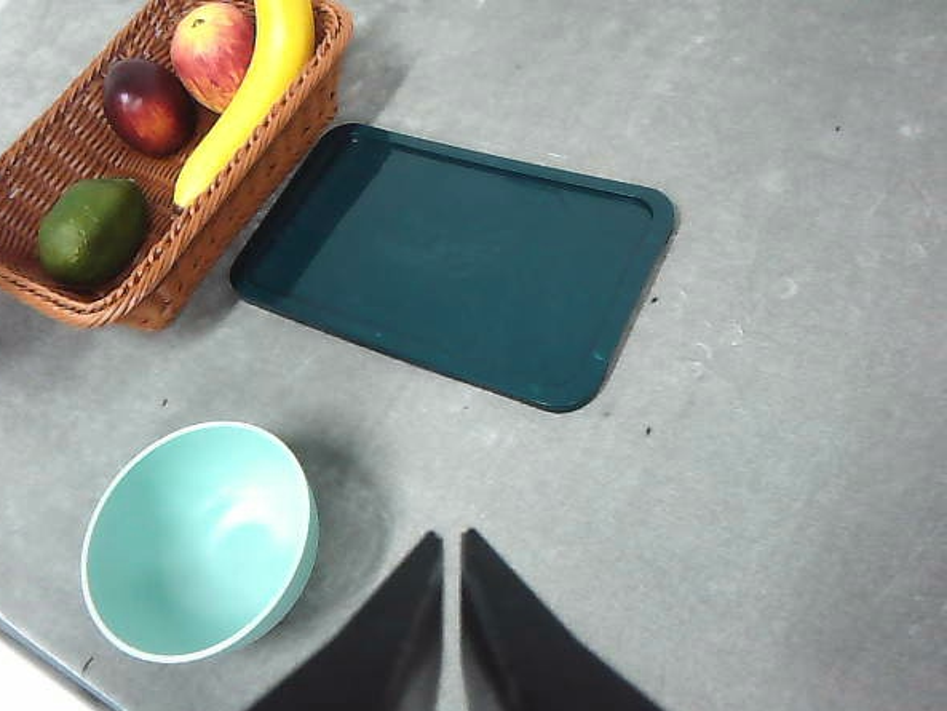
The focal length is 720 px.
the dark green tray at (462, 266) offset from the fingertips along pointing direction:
35 centimeters
